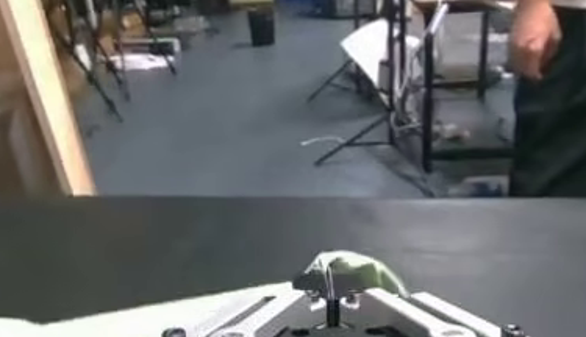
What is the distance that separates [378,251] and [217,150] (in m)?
2.40

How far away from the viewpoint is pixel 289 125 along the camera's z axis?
3.03 metres

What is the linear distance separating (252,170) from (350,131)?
2.131 ft

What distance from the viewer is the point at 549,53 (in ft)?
2.93

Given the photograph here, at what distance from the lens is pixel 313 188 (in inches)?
88.94

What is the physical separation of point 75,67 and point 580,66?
3.75m

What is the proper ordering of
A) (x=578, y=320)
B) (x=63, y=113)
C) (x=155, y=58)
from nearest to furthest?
1. (x=578, y=320)
2. (x=63, y=113)
3. (x=155, y=58)

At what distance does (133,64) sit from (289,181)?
289.4 cm

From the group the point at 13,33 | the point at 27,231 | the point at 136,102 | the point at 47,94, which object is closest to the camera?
the point at 27,231

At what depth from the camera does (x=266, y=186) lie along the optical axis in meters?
2.32

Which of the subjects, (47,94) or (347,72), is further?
(347,72)

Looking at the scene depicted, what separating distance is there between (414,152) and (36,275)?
86.07 inches

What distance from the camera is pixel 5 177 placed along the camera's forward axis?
1286mm

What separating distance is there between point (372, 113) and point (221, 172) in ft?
3.53

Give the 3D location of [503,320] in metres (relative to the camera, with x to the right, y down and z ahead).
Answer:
(0.142, 0.102, 0.343)

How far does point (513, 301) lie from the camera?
14.09 inches

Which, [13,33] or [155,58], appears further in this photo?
[155,58]

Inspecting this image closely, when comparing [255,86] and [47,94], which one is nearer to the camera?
[47,94]

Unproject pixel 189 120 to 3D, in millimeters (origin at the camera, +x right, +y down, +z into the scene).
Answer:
(-645, -300, 3241)

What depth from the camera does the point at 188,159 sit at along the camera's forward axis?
2692mm

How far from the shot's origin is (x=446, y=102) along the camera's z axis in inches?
123.52

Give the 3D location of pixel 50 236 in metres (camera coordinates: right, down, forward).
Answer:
(-0.231, 0.065, 0.494)

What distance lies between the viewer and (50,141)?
1.05m
